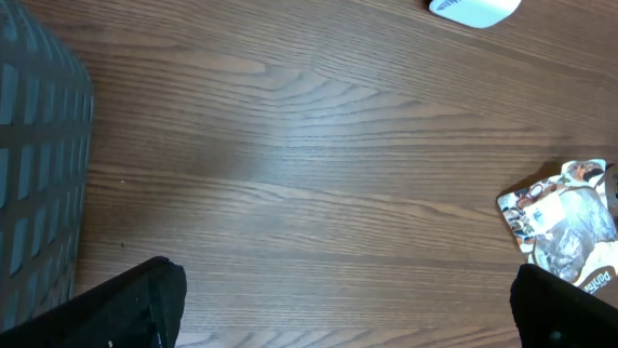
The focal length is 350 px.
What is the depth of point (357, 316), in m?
0.418
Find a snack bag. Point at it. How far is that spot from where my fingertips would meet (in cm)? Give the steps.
Where the fingertips would meet: pixel (340, 278), depth ≈ 9.5 cm
Snack bag: pixel (556, 216), depth ≈ 46.1 cm
Ahead = object depth - fingertip depth = 46.1 - 9.5 = 36.6 cm
Right of the fingertips ≈ 28.3 cm
Down from the fingertips ≈ 4.9 cm
Total distance = √(ahead² + right² + down²) = √(36.6² + 28.3² + 4.9²) = 46.5 cm
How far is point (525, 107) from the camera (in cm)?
47.5
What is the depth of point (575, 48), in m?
0.496
